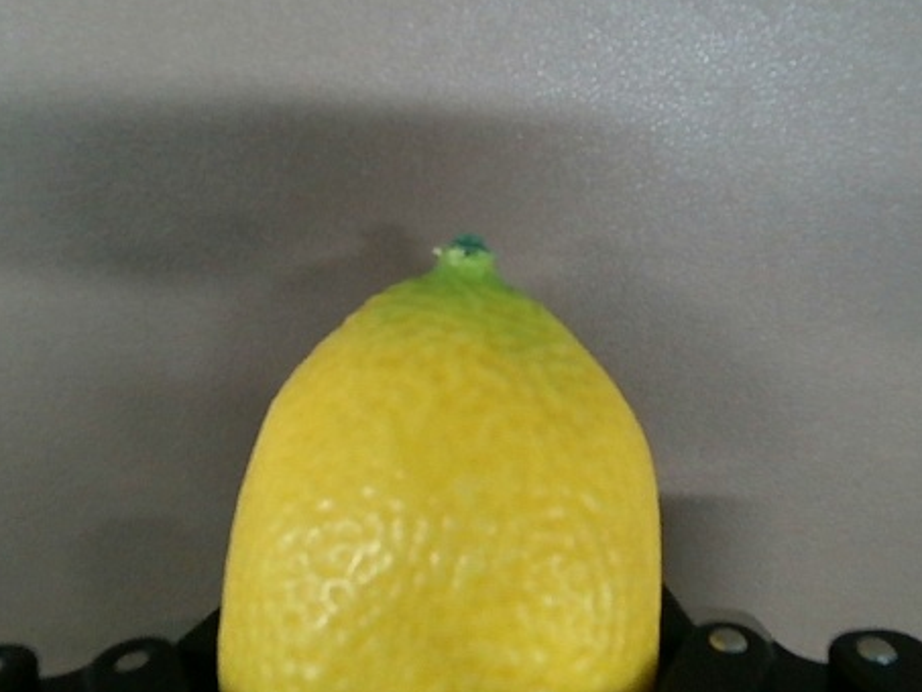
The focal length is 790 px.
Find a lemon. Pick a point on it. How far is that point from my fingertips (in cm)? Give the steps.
Where the fingertips would meet: pixel (464, 556), depth ≈ 16.4 cm
Lemon: pixel (444, 552), depth ≈ 8.8 cm
Ahead = object depth - fingertip depth = 8.8 - 16.4 = -7.6 cm
Right of the fingertips ≈ 0.3 cm
Down from the fingertips ≈ -2.8 cm
Distance = sqrt(ahead^2 + right^2 + down^2) = sqrt((-7.6)^2 + 0.3^2 + (-2.8)^2) = 8.1 cm
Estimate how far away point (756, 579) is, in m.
0.16
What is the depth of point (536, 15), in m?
0.14
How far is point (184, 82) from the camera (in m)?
0.14
